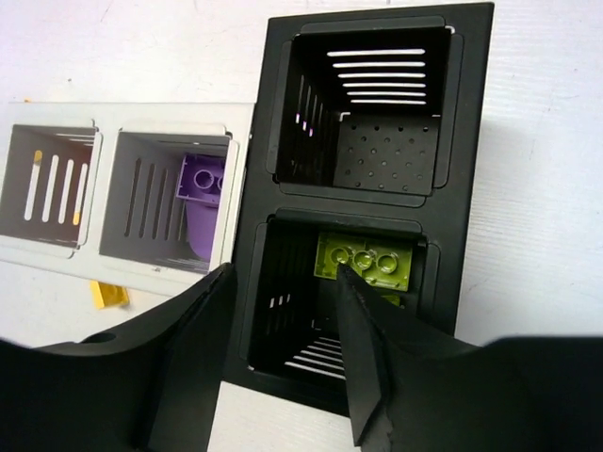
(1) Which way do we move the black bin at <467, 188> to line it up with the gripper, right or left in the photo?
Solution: Left
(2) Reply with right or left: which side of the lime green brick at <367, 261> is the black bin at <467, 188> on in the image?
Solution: Right
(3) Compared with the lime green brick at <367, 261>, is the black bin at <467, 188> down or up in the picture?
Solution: Up
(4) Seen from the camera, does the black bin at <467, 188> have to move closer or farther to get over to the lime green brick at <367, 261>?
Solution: Farther
